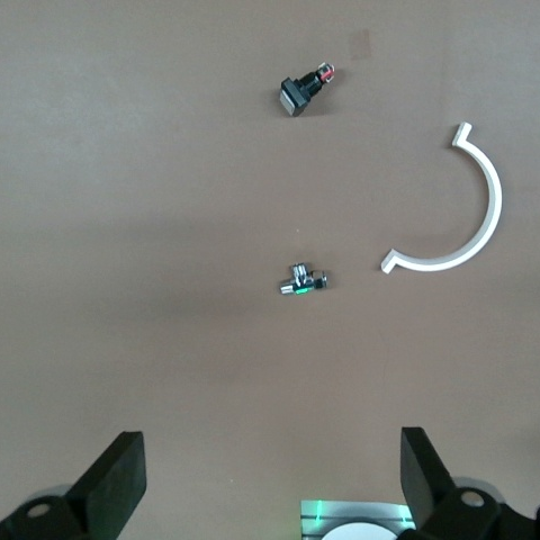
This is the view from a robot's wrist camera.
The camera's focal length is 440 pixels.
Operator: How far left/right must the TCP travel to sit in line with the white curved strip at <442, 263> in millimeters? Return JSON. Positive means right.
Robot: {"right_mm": 181}
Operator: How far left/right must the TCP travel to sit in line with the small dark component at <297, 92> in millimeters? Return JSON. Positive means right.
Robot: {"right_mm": 4}
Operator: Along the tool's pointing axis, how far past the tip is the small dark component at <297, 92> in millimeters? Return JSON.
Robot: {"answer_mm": 324}
